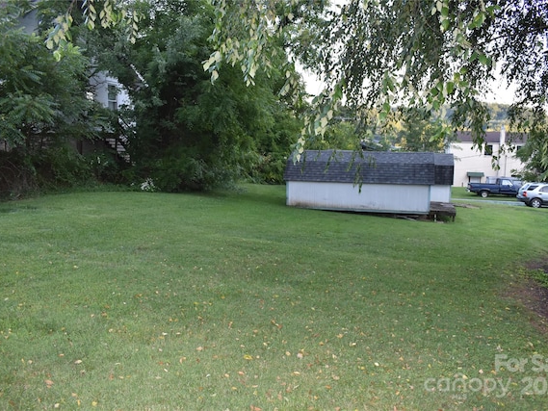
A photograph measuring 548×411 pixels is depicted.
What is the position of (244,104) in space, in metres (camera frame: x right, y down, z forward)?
(-1.15, -3.92, 17.04)

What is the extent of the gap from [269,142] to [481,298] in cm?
2240

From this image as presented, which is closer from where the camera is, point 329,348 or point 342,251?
point 329,348

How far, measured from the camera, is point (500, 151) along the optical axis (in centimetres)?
584

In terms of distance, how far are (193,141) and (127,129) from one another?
288 centimetres

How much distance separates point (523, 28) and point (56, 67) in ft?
39.1

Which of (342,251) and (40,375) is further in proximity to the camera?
(342,251)

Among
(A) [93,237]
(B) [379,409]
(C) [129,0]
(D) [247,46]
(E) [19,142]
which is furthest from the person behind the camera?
(C) [129,0]

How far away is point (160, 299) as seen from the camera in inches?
218

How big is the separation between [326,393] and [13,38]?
470 inches

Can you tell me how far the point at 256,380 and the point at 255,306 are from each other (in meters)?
1.86

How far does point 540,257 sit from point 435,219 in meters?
6.89

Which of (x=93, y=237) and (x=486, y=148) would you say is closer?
(x=486, y=148)

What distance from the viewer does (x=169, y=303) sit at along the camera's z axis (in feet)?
17.9

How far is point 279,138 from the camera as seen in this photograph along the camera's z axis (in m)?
27.6

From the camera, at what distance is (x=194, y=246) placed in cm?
862

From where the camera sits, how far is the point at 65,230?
9098 mm

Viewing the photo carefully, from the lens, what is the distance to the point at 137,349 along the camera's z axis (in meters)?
4.17

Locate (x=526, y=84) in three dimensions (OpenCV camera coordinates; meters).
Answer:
(4.30, -2.07, 7.36)

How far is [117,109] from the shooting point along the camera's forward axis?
1940 centimetres

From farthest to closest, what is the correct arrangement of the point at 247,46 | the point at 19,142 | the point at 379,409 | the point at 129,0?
1. the point at 129,0
2. the point at 19,142
3. the point at 247,46
4. the point at 379,409

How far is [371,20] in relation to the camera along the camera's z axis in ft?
14.9

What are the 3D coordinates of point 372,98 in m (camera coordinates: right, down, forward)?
(1.39, -1.51, 6.16)
